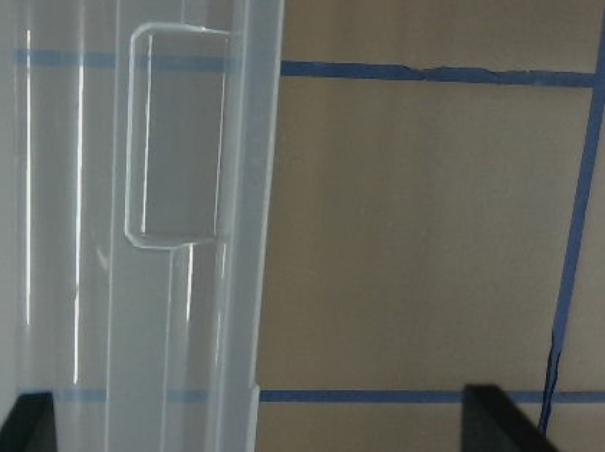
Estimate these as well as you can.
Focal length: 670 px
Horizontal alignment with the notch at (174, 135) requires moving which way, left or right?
left

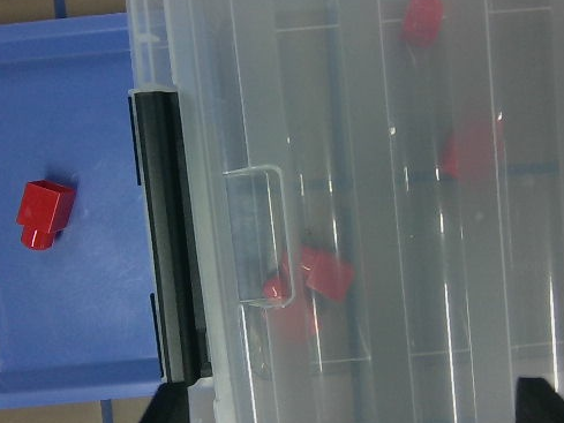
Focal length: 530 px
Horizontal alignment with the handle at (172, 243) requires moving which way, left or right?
left

